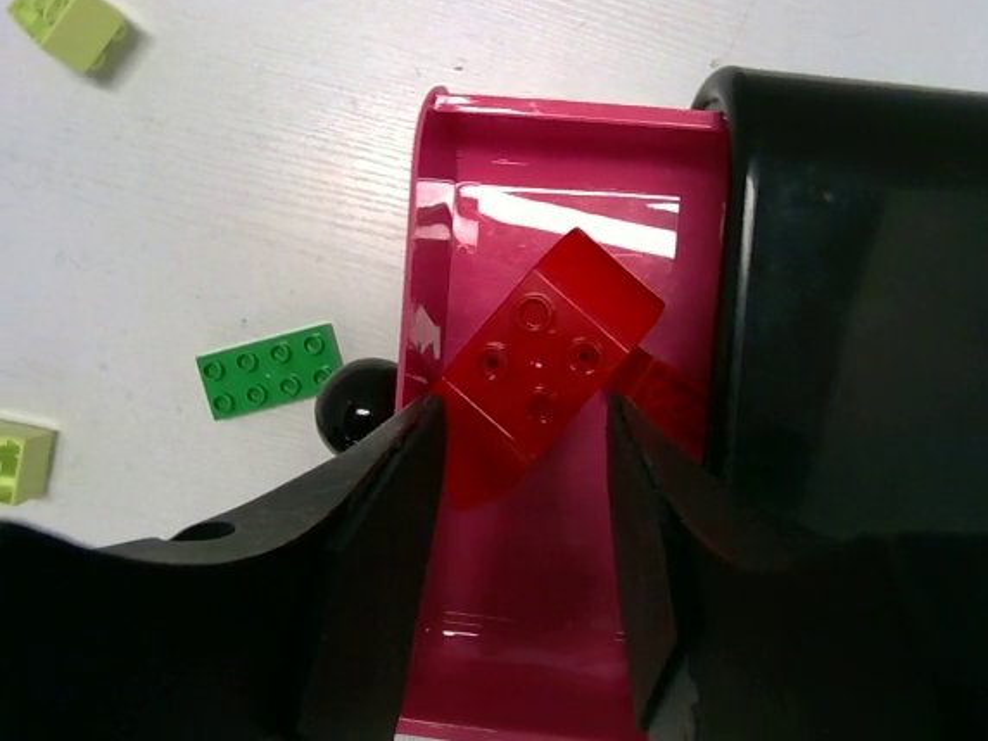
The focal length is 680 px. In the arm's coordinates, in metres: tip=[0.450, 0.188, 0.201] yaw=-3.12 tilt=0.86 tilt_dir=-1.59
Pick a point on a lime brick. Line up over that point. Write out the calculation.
Lime brick: pixel (71, 23)
Where the gripper would land: (524, 404)
Error right in the image ≈ -0.190 m
Error up in the image ≈ 0.143 m
Image right, in the arm's axes = (cos(yaw), sin(yaw)) = (cos(-3.12), sin(-3.12)) = (-1.000, -0.022)
Image up, in the arm's axes = (-sin(yaw), cos(yaw)) = (0.022, -1.000)
Move = error right × image right + error up × image up = -0.190 × (-1.000, -0.022) + 0.143 × (0.022, -1.000) = (0.193, -0.139) m
Goal = tip + move = (0.450, 0.188) + (0.193, -0.139) = (0.643, 0.049) m
Distance to move = √(0.193² + (-0.139)²) = 0.238 m
Lined up before the move (within 0.02 m)? 0.238 ≥ 0.02, so no
